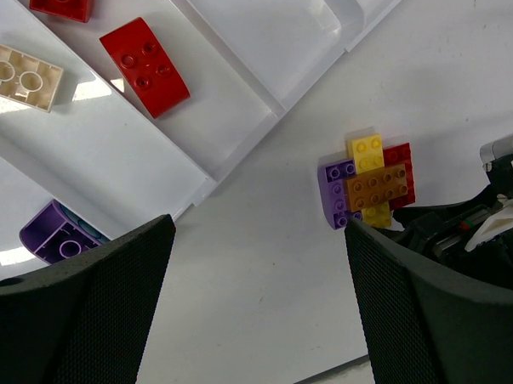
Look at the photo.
From the end effector fingertips to the red lego @ (133,46) it is 0.153 m.
The side of the gripper that the purple lego @ (55,235) is on is the left.
Measured along the approach axis, the fingertips are short of the purple lego @ (55,235) by 0.031 m.
